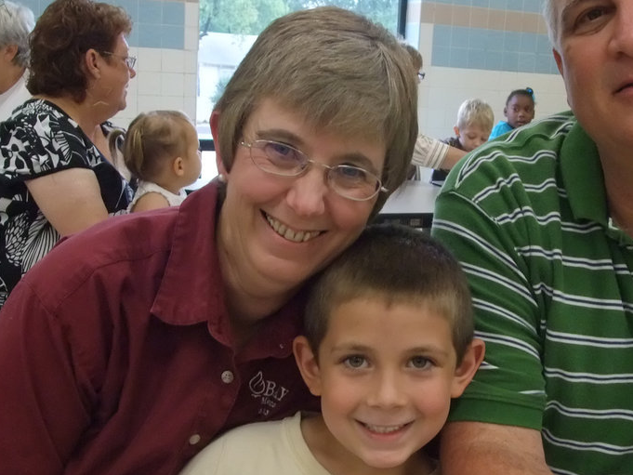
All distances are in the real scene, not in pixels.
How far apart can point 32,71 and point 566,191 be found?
203 cm

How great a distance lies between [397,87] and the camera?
1.16m

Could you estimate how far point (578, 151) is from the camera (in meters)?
1.34

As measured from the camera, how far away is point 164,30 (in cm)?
502

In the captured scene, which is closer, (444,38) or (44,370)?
(44,370)

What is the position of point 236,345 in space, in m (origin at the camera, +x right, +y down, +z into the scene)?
(-0.12, 0.16, 1.24)

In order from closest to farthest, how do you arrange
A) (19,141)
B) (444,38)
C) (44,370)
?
(44,370) < (19,141) < (444,38)

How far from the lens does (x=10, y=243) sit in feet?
8.59

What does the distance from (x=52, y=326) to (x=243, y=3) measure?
456cm

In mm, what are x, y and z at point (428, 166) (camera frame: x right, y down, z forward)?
(638, -402, 4608)

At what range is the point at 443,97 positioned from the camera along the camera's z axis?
5627mm

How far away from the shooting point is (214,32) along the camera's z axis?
5.26 metres

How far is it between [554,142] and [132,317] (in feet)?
2.53

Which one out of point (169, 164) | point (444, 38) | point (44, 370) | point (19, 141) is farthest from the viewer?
point (444, 38)

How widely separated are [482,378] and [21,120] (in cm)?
190

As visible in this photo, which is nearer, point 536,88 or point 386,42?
point 386,42

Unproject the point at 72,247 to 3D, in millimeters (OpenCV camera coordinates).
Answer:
(-329, 15, 1153)

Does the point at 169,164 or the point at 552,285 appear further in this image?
the point at 169,164

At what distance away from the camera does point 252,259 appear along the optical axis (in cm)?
118

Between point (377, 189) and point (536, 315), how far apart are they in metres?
0.32

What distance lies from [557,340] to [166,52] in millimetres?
4227

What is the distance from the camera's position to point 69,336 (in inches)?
43.3

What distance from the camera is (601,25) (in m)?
1.26
